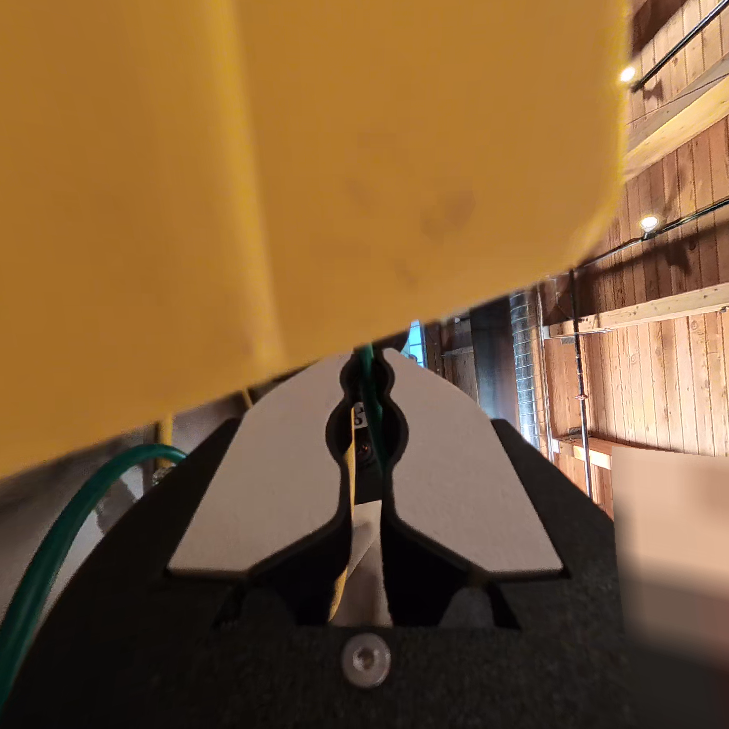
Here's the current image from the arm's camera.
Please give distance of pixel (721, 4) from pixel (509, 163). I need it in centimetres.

405.8cm.

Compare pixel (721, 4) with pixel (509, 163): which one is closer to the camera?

Pixel (509, 163).

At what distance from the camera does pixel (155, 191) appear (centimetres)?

3.0cm.

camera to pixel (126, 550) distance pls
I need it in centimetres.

6.5cm.

